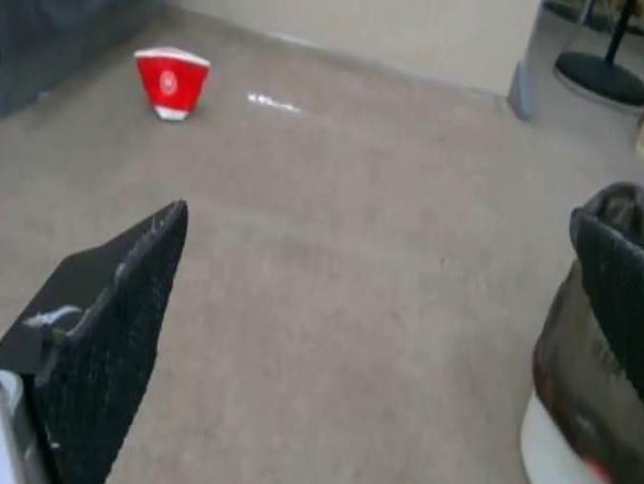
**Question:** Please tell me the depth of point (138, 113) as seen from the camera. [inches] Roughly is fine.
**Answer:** 40

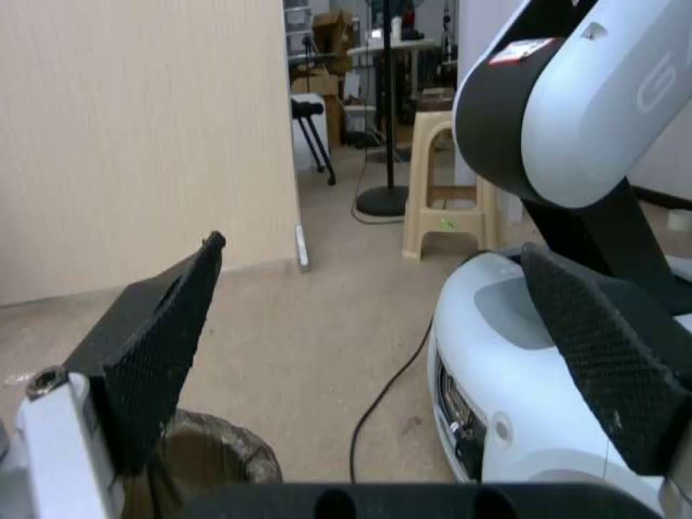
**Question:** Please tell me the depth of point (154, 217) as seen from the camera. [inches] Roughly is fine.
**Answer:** 51

